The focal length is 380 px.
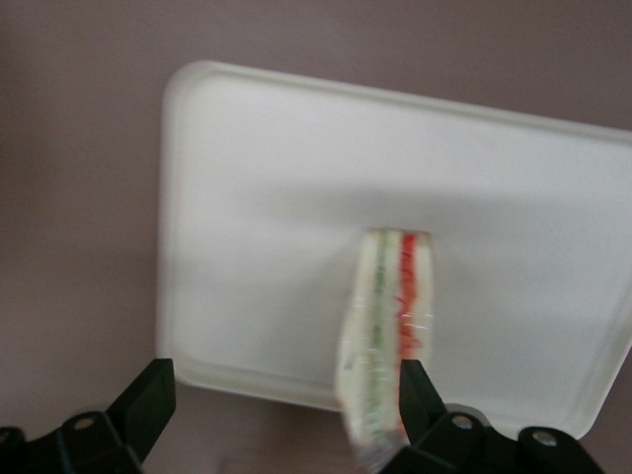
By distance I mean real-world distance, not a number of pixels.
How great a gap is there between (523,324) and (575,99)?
0.17 metres

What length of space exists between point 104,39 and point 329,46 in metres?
0.16

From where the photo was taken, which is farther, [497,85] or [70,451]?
[497,85]

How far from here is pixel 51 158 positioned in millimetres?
300

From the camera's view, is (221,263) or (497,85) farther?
(221,263)

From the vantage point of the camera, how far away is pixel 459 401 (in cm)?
33.7

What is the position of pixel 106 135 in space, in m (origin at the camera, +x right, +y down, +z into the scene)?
(-0.163, -0.081, 0.291)

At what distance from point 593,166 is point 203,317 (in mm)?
324

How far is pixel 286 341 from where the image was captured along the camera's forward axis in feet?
1.09

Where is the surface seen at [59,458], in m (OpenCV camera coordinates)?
(-0.063, 0.053, 0.093)

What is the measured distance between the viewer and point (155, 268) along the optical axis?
32.2 centimetres

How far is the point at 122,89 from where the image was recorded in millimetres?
280

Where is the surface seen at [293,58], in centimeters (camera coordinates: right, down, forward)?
(-1.7, -12.7, 26.4)

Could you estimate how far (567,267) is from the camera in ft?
0.96

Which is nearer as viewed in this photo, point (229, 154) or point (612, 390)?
point (229, 154)

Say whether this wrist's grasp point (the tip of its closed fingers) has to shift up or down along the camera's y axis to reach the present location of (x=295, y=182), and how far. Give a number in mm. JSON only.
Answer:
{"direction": "up", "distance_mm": 98}

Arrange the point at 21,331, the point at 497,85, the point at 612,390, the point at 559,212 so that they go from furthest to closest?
the point at 21,331, the point at 612,390, the point at 559,212, the point at 497,85

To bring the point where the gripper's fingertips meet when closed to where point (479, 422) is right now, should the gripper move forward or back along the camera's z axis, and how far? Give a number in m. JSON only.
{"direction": "back", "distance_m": 0.059}

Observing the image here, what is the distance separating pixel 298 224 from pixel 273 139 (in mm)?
67

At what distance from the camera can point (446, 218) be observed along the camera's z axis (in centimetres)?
28.9

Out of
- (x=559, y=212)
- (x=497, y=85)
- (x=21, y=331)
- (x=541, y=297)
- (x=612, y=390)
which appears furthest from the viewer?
(x=21, y=331)

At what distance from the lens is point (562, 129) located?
264 millimetres

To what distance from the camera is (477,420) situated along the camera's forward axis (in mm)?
105

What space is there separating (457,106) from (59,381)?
1.401ft

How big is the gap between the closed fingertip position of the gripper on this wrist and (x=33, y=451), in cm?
8.9

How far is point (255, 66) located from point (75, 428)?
0.24 meters

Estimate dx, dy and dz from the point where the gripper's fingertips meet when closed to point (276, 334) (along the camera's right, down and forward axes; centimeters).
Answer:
(-2.5, 2.7, 16.8)
